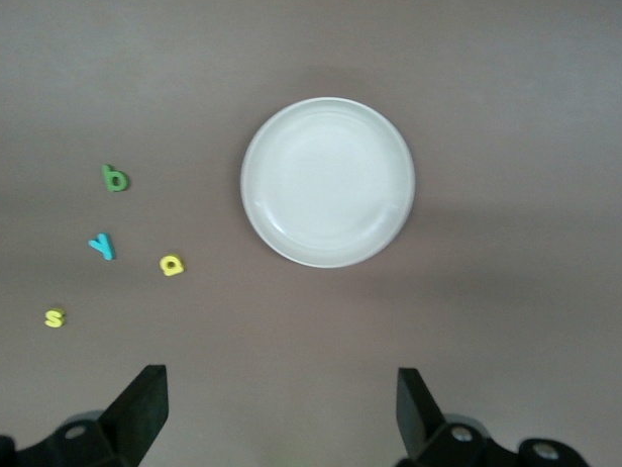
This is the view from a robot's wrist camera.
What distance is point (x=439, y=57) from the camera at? approx. 17.3 inches
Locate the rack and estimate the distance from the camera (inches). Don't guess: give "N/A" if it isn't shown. N/A
